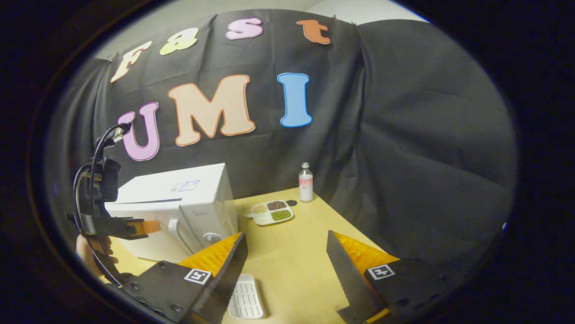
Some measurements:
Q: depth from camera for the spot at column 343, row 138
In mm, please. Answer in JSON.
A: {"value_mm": 812}
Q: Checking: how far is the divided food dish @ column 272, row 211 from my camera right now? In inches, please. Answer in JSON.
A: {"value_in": 23.1}
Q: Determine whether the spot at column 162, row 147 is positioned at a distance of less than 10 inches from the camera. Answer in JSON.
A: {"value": false}
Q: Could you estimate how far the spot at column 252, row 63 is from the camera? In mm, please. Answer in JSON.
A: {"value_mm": 570}
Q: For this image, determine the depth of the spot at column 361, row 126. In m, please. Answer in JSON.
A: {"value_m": 0.802}
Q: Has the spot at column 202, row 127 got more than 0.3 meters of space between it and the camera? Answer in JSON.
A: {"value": true}
